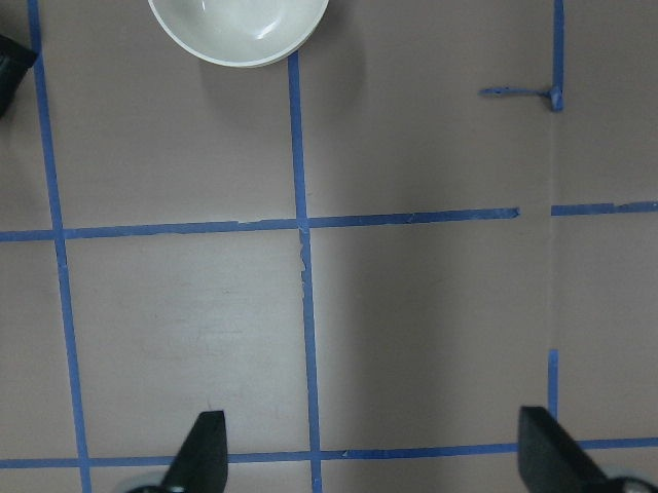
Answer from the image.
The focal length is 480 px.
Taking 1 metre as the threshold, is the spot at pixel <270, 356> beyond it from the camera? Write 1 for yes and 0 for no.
0
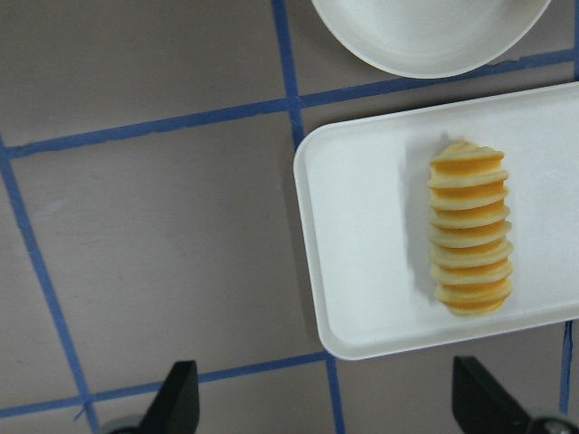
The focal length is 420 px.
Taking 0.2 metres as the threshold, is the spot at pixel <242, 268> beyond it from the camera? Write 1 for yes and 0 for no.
1
